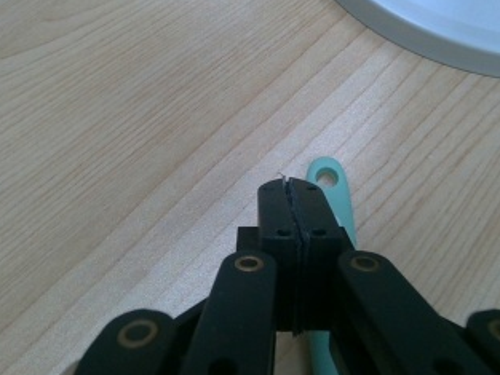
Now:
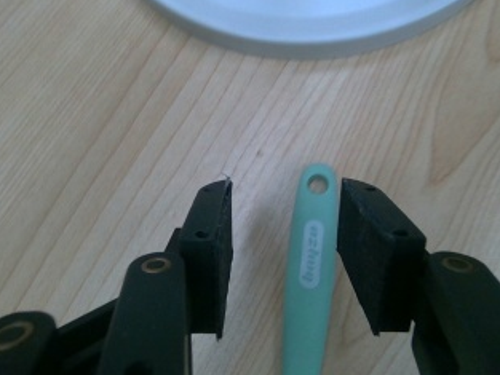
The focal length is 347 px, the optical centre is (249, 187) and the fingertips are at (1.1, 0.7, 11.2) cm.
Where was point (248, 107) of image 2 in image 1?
[421, 108]
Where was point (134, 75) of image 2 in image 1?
[301, 51]
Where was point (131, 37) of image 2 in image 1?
[304, 16]
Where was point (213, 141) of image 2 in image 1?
[379, 132]
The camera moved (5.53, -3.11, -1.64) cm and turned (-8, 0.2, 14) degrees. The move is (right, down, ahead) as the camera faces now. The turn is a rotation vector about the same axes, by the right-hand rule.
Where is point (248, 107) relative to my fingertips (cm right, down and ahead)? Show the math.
Same point in image 1: (421, 108)
Lens distortion: small
With the camera's turn undone = (421, 108) rotated by (8, -0.2, -14) degrees = (397, 14)
Parallax in x = 397 − 248 = 149 px
Pixels from centre = 397 − 249 = 148 px
Depth = (focal length × move right − pixels from centre × move ahead) / parallax = (347 × 5.53 − 148 × (-1.64)) / 149 = (1918.91 − (-242.72)) / 149 = 2161.63 / 149 = 14.5 cm
Right of the camera = (x − centre x) × depth / focal length = (248 − 249) × 14.5 / 347 = 0.0 cm
Down from the camera = (y − centre y) × depth / focal length = (107 − 187) × 14.5 / 347 = -3.3 cm
From the fingertips = (right, down, depth) − fingertips = (0.0, -3.3, 14.5) − (1.1, 0.7, 11.2) = (-1.1, -4.0, 3.3) cm
Between the fingers? no
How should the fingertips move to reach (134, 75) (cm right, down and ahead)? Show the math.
Same point in image 1: (301, 51)
Lens distortion: small
With the camera's turn undone = (301, 51) rotated by (8, -0.2, -14) degrees = (260, -17)
Parallax in x = 260 − 134 = 126 px
Pixels from centre = 260 − 249 = 11 px
Depth = (focal length × move right − pixels from centre × move ahead) / parallax = (347 × 5.53 − 11 × (-1.64)) / 126 = (1918.91 − (-18.04)) / 126 = 1936.95 / 126 = 15.4 cm
Right of the camera = (x − centre x) × depth / focal length = (134 − 249) × 15.4 / 347 = -5.1 cm
Down from the camera = (y − centre y) × depth / focal length = (75 − 187) × 15.4 / 347 = -5.0 cm
From the fingertips = (right, down, depth) − fingertips = (-5.1, -5.0, 15.4) − (1.1, 0.7, 11.2) = (-6.2, -5.7, 4.2) cm
Between the fingers? no
